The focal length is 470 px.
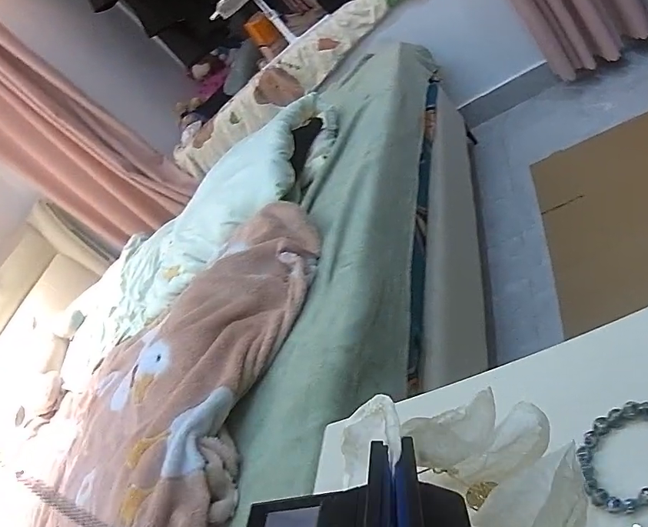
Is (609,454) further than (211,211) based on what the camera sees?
No

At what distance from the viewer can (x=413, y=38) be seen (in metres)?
1.523

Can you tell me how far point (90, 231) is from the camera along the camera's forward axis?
242.2cm

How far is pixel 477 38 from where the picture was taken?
1471mm

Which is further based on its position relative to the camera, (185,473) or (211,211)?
(211,211)

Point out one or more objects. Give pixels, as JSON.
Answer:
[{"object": "white bag", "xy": [493, 457]}]

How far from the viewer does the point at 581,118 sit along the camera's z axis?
48.59 inches

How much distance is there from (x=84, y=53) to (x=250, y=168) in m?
1.756

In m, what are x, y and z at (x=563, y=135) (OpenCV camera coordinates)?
(0.695, -0.406, 1.247)

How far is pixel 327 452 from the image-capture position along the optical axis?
1.242 ft

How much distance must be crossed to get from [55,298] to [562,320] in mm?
2345

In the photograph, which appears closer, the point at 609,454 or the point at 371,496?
the point at 371,496

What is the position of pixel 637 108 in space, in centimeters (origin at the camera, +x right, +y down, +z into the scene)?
(85.6, -47.7, 107.3)

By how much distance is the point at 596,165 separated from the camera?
1.059 m

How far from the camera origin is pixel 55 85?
1.796 meters

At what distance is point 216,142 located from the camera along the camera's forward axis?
77.48 inches

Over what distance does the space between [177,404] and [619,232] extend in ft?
2.948

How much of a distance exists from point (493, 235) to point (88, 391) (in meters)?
1.159
